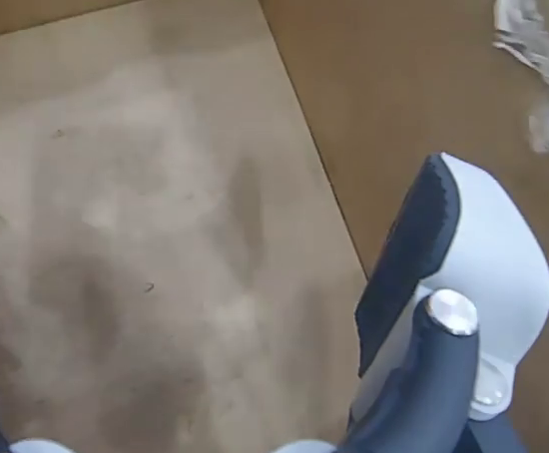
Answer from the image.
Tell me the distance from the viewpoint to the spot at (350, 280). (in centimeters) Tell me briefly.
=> The camera depth at the spot at (350, 280) is 30.7 cm.
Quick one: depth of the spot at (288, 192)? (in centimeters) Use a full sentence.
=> Looking through the camera, the spot at (288, 192) is about 29.8 cm away.
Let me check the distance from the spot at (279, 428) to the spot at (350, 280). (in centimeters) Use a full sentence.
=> The straight-line distance between the spot at (279, 428) and the spot at (350, 280) is 8.9 cm.
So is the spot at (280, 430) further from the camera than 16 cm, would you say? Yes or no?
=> Yes
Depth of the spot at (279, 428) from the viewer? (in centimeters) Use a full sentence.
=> The spot at (279, 428) has a depth from the camera of 28.4 cm.
